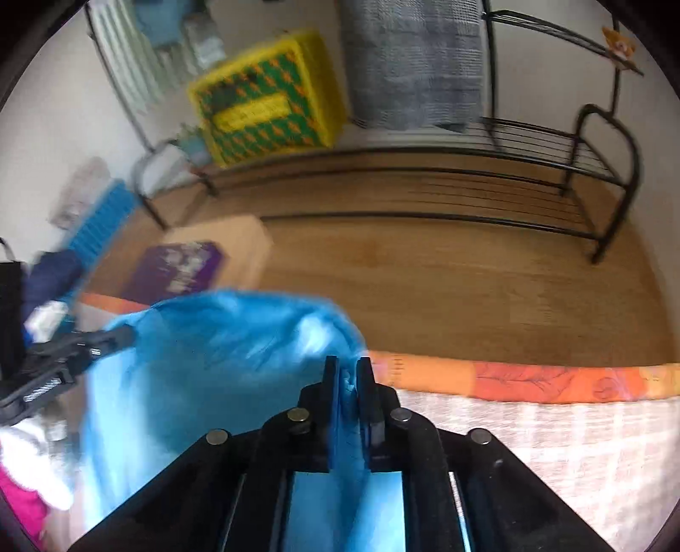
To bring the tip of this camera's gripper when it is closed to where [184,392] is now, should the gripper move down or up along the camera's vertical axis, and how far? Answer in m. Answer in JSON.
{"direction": "down", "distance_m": 0.031}

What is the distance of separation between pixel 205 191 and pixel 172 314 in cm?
115.4

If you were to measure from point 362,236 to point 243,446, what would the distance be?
701mm

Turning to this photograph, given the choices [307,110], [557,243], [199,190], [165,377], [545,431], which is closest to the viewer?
[545,431]

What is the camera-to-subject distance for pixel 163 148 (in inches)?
28.97

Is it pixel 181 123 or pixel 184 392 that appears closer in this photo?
pixel 184 392

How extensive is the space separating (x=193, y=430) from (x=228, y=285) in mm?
557

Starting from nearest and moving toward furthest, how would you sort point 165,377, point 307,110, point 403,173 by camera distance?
point 165,377, point 307,110, point 403,173

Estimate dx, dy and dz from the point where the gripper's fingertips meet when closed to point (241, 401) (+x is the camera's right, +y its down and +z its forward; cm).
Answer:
(-6.1, 2.7, 0.9)

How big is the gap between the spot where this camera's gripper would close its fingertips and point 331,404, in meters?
0.048

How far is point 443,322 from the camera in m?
0.553

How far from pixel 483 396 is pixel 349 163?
35.83 inches

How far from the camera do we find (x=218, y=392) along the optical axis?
0.143m

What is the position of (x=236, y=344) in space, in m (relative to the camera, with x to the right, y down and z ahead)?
(-0.066, 0.031, 0.152)

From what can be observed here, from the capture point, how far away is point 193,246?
23.23 inches

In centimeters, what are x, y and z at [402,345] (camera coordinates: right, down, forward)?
(13.0, 11.1, 54.6)

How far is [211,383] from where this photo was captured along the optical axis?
14.6cm

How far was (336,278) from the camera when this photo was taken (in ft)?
2.192

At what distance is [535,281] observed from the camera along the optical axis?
0.542 metres

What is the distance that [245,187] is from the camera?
3.135 ft

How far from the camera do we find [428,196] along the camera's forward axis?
2.307ft

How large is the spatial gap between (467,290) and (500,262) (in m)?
0.139

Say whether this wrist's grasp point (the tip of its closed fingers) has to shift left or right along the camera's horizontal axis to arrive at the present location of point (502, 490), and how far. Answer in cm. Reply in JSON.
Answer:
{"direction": "right", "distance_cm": 3.8}

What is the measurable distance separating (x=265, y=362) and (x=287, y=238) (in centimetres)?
68.7

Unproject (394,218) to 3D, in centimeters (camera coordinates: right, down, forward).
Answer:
(15.4, -22.6, 73.8)

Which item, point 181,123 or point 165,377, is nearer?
point 165,377

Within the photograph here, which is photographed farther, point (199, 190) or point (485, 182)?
point (199, 190)
